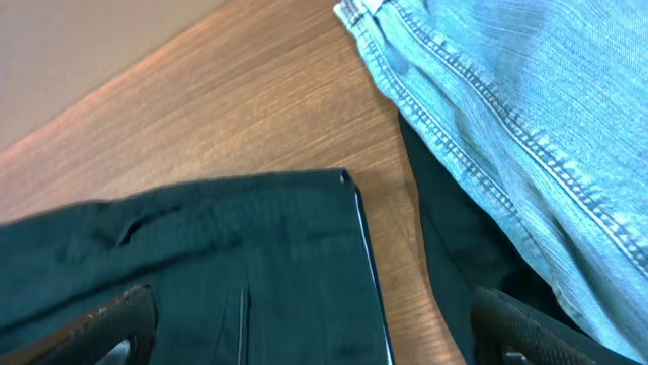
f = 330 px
**Question:** How far away from the viewer does point (343, 242) sit?
**Answer:** Roughly 23.0 centimetres

**Question:** Is point (119, 193) further away from the camera than point (85, 327)?
**Answer:** Yes

**Question:** What's the camera depth reading for point (114, 288)?
**Answer:** Roughly 28.1 centimetres

**Question:** Checking: how far is point (127, 212) from my camera right now?
**Answer:** Roughly 29.8 centimetres

**Question:** Is point (106, 292) out past 60 centimetres from the camera?
**Answer:** No

